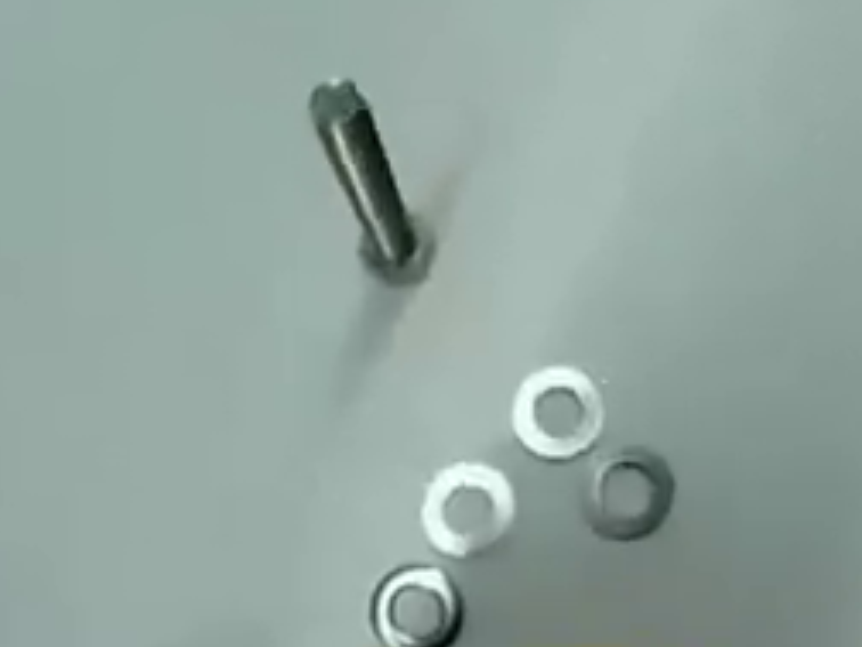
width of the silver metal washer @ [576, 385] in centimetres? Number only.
1.9
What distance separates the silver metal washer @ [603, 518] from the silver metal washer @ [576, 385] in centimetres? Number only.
3.0
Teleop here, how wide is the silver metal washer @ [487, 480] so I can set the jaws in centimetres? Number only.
1.9
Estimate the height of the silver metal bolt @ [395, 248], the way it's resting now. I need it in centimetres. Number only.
6.2
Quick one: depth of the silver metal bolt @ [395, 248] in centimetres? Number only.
15.7
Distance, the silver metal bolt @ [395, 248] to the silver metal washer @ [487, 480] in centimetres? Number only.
5.4
